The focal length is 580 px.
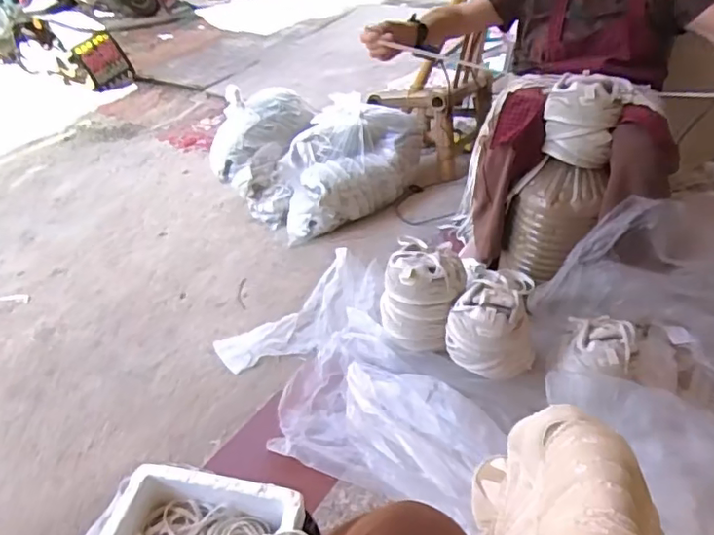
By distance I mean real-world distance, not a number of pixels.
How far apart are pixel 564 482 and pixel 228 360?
3.082 feet

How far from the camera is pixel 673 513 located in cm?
71.0

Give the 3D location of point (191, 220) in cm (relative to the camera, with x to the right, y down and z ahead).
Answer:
(-51.7, -14.7, 179.4)

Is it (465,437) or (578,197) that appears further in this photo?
(578,197)

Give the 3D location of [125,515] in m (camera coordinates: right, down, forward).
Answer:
(-0.326, 0.348, 0.806)

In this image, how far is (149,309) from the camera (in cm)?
143.4

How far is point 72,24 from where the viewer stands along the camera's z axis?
222.6cm

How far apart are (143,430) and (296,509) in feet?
1.60

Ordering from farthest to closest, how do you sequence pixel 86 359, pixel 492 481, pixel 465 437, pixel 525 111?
pixel 86 359 → pixel 525 111 → pixel 465 437 → pixel 492 481

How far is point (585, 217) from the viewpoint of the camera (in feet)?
3.75

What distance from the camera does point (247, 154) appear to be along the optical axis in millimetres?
1669

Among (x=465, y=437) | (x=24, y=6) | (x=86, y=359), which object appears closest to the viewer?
(x=465, y=437)

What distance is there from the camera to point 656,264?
121.0cm

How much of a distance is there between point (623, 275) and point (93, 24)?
7.069ft

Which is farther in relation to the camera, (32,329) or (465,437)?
(32,329)

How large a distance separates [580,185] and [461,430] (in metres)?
0.54

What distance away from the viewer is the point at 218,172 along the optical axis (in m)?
1.67

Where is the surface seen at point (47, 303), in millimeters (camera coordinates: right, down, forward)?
(-802, 92, 1481)

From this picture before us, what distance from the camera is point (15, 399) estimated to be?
1.25 meters

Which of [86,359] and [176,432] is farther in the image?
[86,359]

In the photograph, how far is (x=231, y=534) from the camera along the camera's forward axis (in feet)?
2.63

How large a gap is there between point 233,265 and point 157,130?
0.95 metres

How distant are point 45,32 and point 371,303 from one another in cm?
190.6
